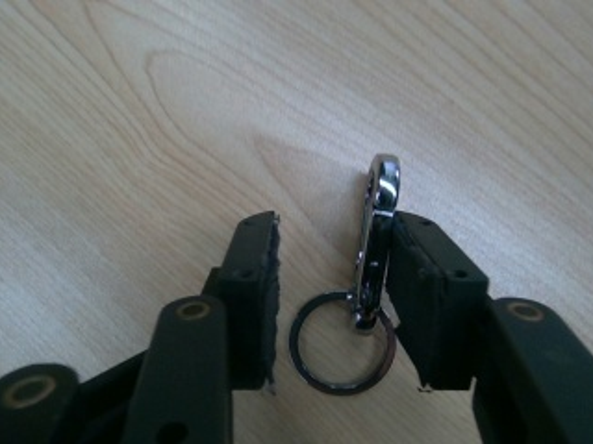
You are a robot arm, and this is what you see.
point (504, 56) camera distance: 0.128m
camera depth of point (58, 141): 0.120m
point (37, 302) depth estimate: 0.115m
straight-line distance point (584, 322) to point (501, 52): 0.088m
point (497, 367) or point (584, 322) in front: point (497, 367)
direct distance point (37, 302)–point (504, 56): 0.161m
point (479, 226) depth value: 0.122m
point (58, 141) / point (479, 226) distance: 0.129m
